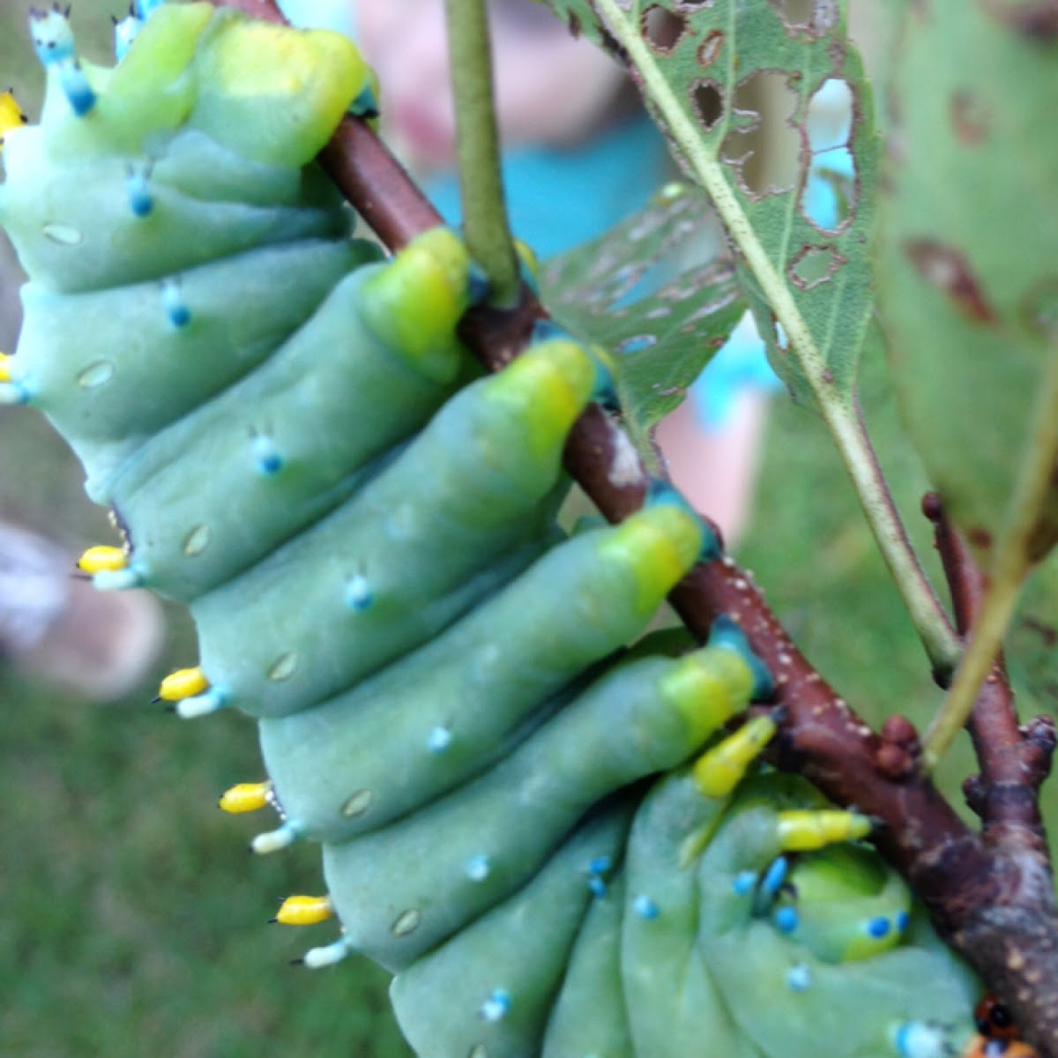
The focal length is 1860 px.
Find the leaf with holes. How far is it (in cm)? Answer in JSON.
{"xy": [651, 302], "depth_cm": 12.6}
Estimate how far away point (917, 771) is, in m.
0.085
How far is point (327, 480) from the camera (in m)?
0.092
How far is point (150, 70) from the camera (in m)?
0.089
